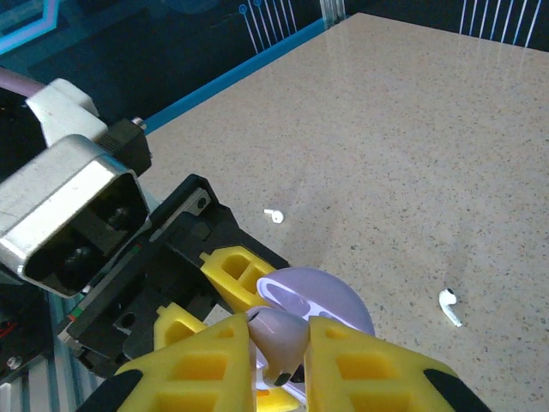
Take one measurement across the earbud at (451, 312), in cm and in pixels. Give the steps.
True size ~ 2.9 cm
Opposite edges: (444, 290), (456, 325)
Size in the image = sqrt((456 - 444)**2 + (325 - 290)**2) = 37 px
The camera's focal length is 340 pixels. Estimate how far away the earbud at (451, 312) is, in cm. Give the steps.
Depth = focal length * true size / size in the image = 340 * 2.9 / 37 = 26.6 cm
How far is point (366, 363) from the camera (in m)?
0.071
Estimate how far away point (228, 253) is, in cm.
14.9
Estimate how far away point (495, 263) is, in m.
0.306
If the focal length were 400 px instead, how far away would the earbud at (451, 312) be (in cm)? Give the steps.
Depth = focal length * true size / size in the image = 400 * 2.9 / 37 = 31.4 cm
